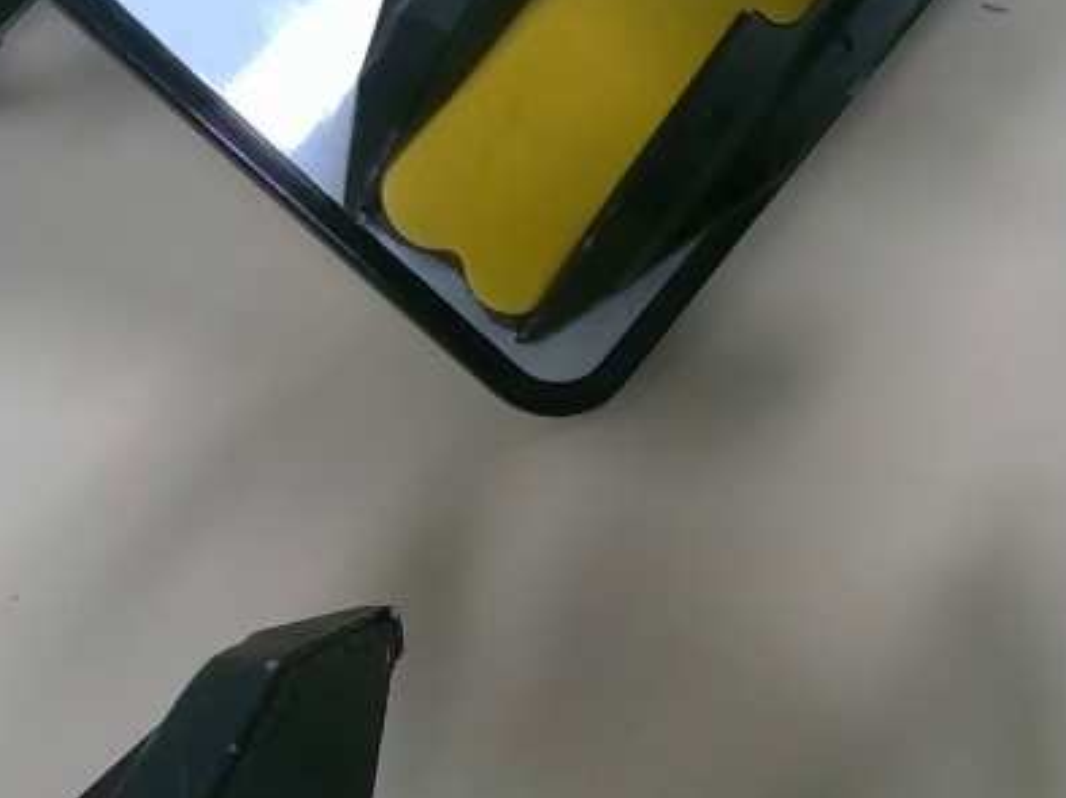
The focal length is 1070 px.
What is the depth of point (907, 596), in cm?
14.1
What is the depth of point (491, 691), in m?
0.142
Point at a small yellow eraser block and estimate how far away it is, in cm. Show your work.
Location: (501, 182)
Edges: (529, 3), (661, 124)
Size in pixels = sqrt((661 - 529)**2 + (124 - 3)**2) = 179 px
Physical size ~ 1.9 cm
Distance from the camera = focal length * physical size / size in pixels = 1070 * 1.9 / 179 = 11.4 cm
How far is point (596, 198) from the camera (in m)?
0.117
